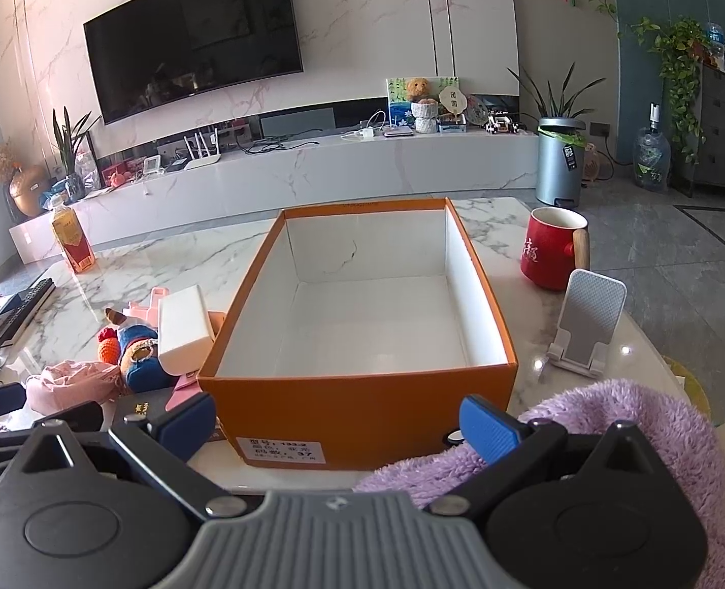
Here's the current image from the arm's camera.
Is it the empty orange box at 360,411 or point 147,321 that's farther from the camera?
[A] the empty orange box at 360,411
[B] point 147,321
[B] point 147,321
